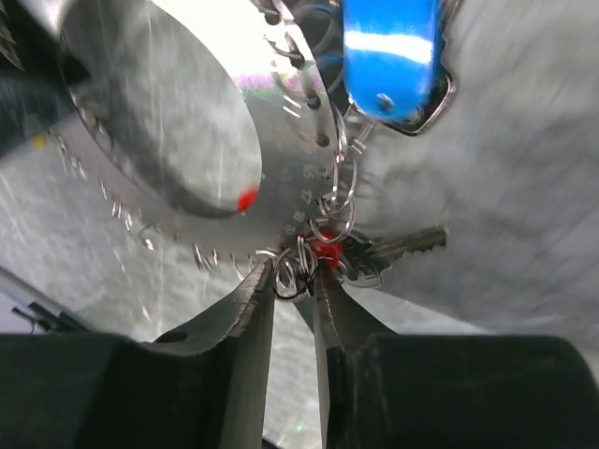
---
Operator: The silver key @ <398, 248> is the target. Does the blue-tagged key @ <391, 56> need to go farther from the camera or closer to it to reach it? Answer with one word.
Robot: farther
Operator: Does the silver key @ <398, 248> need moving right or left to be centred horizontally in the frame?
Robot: left
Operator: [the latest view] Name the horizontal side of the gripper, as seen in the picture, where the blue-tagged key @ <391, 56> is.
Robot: right
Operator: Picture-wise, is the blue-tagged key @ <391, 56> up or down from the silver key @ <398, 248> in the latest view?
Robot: up
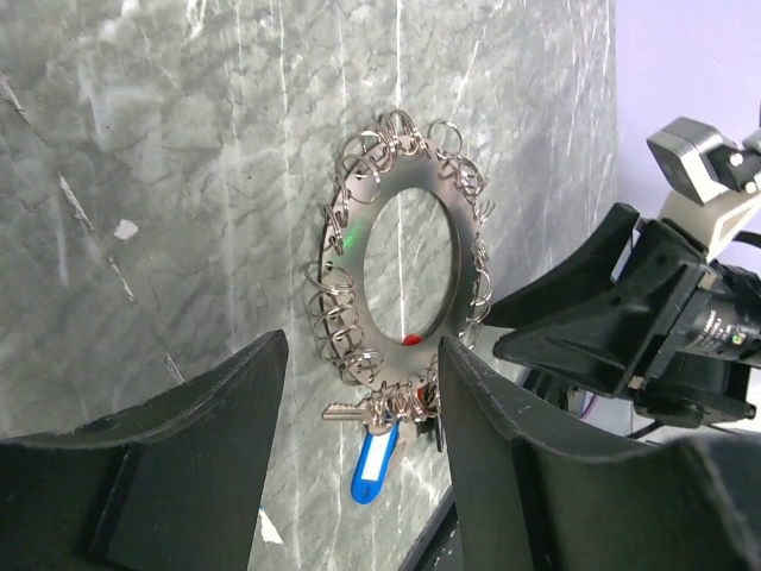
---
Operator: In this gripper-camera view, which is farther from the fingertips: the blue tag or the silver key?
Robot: the blue tag
